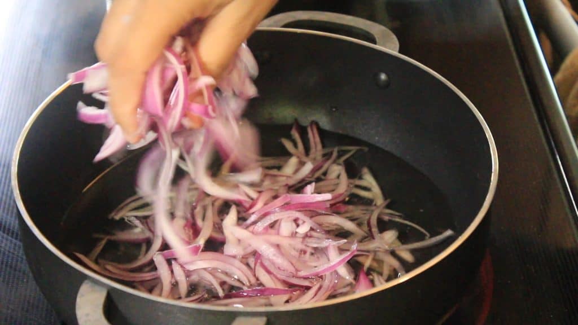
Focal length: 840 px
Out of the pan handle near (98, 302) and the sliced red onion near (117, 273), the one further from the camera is the sliced red onion.
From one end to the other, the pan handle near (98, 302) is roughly 97 mm.
